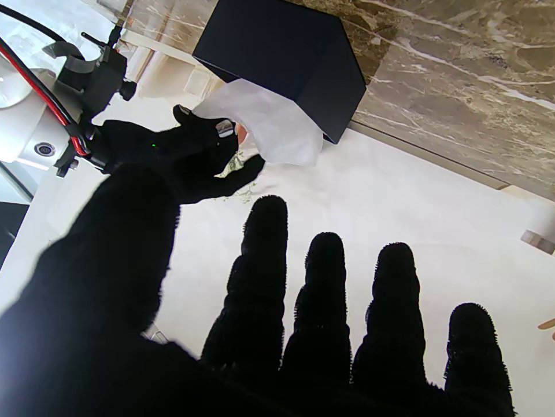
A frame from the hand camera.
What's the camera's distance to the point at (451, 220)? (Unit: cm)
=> ~52 centimeters
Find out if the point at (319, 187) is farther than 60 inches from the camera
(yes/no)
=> No
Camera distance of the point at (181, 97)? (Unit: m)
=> ~0.88 meters
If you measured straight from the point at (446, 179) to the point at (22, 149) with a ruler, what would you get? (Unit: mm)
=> ~566 millimeters
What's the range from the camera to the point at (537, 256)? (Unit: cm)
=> ~45 centimeters
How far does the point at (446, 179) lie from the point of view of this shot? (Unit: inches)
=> ~21 inches
